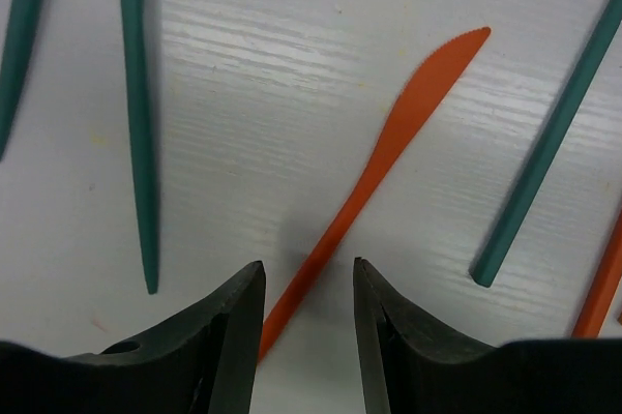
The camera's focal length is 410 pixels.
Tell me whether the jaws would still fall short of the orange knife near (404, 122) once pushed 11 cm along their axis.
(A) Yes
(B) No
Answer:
(B)
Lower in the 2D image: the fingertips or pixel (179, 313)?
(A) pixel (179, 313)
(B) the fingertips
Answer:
(A)
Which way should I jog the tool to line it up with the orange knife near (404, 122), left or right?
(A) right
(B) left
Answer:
(A)
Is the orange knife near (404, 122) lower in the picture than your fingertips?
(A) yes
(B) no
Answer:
(B)
